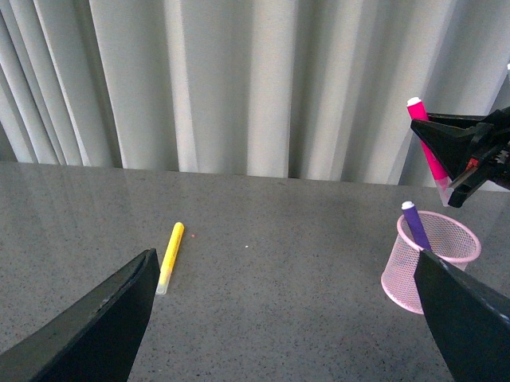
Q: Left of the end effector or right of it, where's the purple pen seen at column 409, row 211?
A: Looks like right.
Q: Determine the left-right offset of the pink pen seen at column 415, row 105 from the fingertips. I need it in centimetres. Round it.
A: It's 15 centimetres right.
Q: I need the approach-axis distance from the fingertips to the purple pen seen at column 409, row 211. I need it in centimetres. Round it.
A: 24 centimetres forward.
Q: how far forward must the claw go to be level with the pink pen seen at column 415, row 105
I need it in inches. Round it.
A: Estimated 10 inches.
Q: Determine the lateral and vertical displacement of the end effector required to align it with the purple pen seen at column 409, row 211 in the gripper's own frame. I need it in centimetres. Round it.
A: Move 17 centimetres right and 13 centimetres down.
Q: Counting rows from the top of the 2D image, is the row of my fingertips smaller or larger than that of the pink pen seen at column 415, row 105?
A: The row number is larger for the fingertips.
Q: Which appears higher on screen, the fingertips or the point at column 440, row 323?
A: The fingertips are higher in the 2D image.
